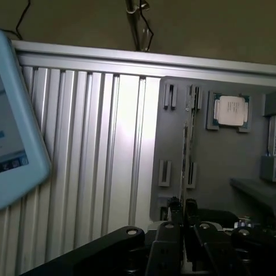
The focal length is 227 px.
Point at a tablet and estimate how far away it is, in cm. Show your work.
Location: (3, 115)
Endpoints: (14, 49), (14, 201)
Span in the image = 201 - 49 = 152 px
True span ≈ 20.1 cm
Distance = focal length × true span / span in the image = 227 × 20.1 / 152 = 30.0 cm
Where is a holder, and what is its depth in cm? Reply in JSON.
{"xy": [221, 161], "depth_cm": 33.4}
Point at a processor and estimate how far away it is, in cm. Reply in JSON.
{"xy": [232, 110], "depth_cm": 32.3}
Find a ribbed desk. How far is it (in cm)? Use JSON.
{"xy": [94, 144], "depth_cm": 33.3}
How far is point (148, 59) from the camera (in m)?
0.338
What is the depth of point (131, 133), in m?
0.337
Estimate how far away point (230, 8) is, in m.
1.228
